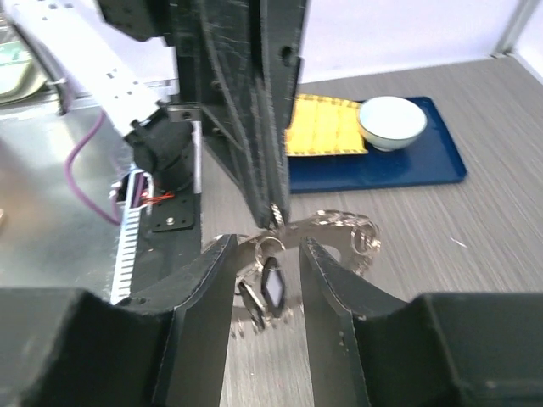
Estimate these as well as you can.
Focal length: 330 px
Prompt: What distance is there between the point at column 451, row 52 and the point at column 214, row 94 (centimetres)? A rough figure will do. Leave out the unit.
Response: 80

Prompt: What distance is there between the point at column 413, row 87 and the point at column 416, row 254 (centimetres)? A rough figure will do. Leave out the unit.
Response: 39

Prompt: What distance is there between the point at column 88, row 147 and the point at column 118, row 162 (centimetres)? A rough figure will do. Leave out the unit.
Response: 8

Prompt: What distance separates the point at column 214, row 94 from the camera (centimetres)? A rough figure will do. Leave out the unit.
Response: 18

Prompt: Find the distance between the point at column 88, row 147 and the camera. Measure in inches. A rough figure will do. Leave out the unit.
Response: 25

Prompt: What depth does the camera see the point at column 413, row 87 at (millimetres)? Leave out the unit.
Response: 686

